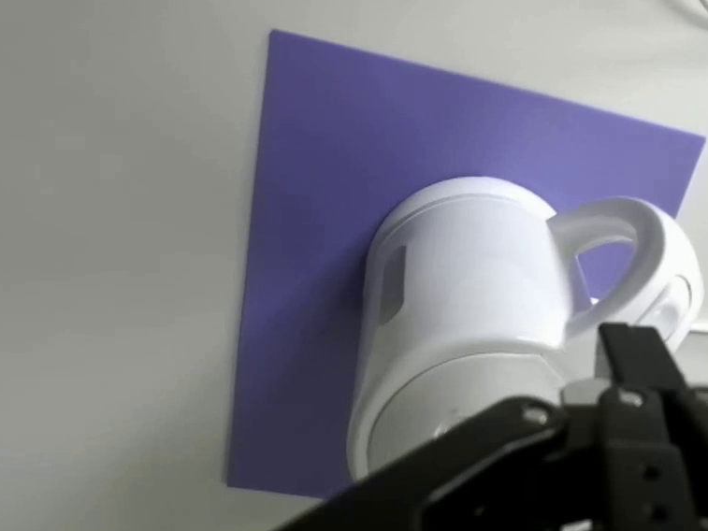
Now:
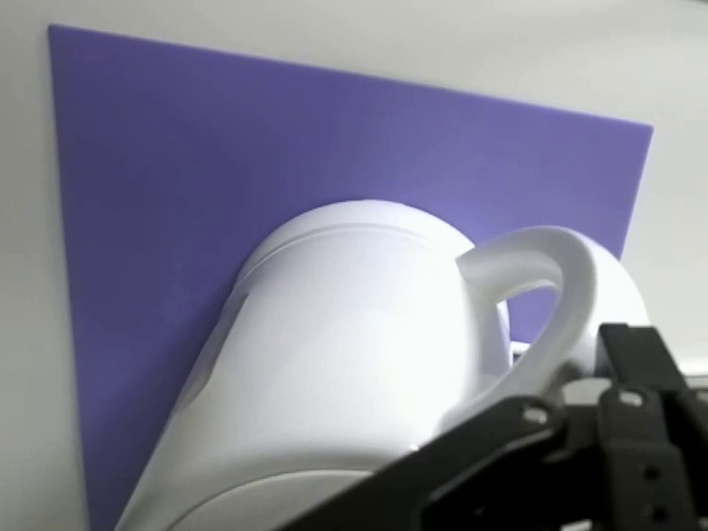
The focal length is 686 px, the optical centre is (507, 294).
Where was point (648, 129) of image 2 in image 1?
[702, 139]
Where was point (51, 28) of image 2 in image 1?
[273, 32]
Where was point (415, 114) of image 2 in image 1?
[528, 115]
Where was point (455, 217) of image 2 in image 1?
[545, 192]
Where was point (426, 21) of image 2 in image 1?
[546, 47]
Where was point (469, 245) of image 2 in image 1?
[553, 212]
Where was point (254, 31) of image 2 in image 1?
[419, 45]
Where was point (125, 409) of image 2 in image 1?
[277, 323]
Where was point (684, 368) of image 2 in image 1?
[707, 326]
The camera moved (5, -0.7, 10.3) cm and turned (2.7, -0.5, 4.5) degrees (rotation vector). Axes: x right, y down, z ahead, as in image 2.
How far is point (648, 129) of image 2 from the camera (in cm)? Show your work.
In image 1: (702, 139)
Lens distortion: small
Without the rotation = (702, 139) rotated by (-2.7, 0.5, -4.5) degrees = (695, 157)
Disparity in x = 695 − 648 = 47 px
Pixels from centre = 695 − 507 = 188 px
Depth = (focal length × move right − pixels from centre × move ahead) ÷ disparity = (686 × 5 − 188 × 10.3) ÷ 47 = (3430 − 1936.4) ÷ 47 = 1493.6 ÷ 47 = 31.8 cm
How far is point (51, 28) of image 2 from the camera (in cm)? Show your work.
In image 1: (273, 32)
Lens distortion: small
Without the rotation = (273, 32) rotated by (-2.7, 0.5, -4.5) degrees = (265, 88)
Disparity in x = 265 − 51 = 214 px
Pixels from centre = 265 − 507 = -242 px
Depth = (focal length × move right − pixels from centre × move ahead) ÷ disparity = (686 × 5 − (-242) × 10.3) ÷ 214 = (3430 − (-2492.6)) ÷ 214 = 5922.6 ÷ 214 = 27.7 cm
